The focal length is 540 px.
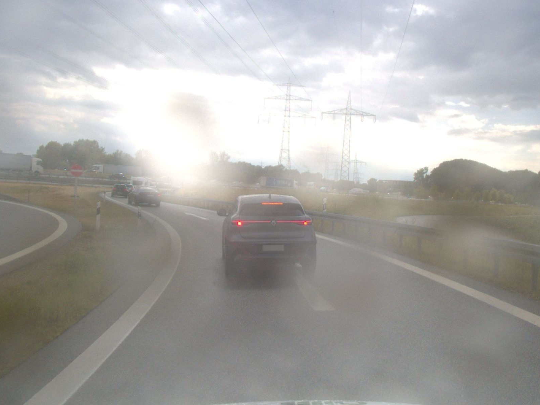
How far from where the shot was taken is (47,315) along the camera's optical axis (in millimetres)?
6924

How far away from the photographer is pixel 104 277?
971cm

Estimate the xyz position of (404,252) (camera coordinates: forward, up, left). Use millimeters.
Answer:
(14447, -1278, -3607)

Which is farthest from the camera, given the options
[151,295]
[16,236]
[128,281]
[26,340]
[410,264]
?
[16,236]

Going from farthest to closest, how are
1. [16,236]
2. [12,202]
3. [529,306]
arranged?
[12,202]
[16,236]
[529,306]

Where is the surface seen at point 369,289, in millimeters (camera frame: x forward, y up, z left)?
(8891, -1364, -1637)

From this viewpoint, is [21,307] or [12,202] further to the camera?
[12,202]

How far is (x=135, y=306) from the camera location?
25.1 feet

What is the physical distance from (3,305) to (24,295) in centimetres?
77

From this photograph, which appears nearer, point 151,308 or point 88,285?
point 151,308

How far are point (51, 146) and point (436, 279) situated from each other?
2968 cm

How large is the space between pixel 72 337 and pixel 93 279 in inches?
113

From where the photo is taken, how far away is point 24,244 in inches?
604

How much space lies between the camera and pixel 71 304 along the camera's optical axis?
7554mm

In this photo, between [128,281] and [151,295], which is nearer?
[151,295]

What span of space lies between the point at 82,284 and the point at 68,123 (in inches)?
1102

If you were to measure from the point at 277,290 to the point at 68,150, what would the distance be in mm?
28456

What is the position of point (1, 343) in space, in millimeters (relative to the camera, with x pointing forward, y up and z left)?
(5812, -1393, 2788)

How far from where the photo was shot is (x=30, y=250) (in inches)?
547

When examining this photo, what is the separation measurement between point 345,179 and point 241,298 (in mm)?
14211

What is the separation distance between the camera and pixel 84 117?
3459 centimetres

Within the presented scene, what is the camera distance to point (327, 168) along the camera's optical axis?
75.6 feet

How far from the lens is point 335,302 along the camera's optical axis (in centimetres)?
790
